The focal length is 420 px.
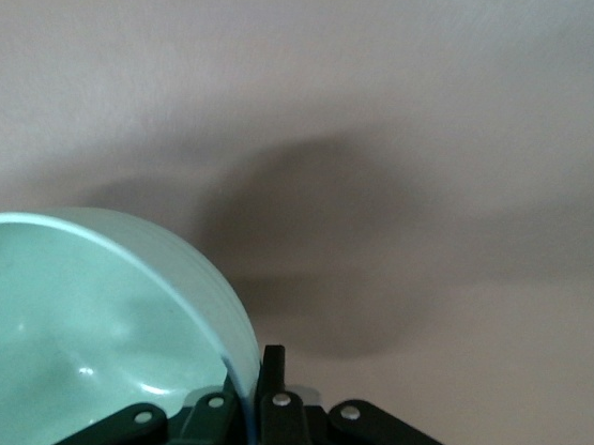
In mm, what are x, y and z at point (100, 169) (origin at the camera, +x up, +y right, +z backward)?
(30, -113, -233)

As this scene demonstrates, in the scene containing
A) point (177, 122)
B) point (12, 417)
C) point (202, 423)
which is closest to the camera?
point (202, 423)

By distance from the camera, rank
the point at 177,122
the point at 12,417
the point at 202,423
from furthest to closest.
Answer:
the point at 177,122 → the point at 12,417 → the point at 202,423

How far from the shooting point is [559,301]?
213mm

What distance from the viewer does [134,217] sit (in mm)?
151

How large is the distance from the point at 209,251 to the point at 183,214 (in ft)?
0.085

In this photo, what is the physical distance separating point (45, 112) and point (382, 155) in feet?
0.610

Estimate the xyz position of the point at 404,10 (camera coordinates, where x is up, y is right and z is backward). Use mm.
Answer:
(93, 47, -179)

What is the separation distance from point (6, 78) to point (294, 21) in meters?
0.163

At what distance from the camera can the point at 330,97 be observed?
19.8 centimetres

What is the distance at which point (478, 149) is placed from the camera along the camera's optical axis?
19.5 cm

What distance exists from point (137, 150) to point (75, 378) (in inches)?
4.67

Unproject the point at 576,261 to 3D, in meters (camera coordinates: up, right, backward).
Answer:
(-0.019, 0.137, -0.205)

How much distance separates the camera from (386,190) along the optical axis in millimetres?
209

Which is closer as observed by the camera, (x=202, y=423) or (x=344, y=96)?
(x=202, y=423)

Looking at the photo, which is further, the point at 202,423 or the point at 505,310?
the point at 505,310

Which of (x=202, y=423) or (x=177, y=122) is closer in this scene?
(x=202, y=423)

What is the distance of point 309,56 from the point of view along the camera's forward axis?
19.2cm

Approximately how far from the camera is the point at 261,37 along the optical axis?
19.3cm

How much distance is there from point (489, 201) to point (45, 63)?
24.0 centimetres

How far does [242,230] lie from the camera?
230mm

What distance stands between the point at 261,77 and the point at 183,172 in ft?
0.220

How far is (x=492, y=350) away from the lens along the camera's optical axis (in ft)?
0.752
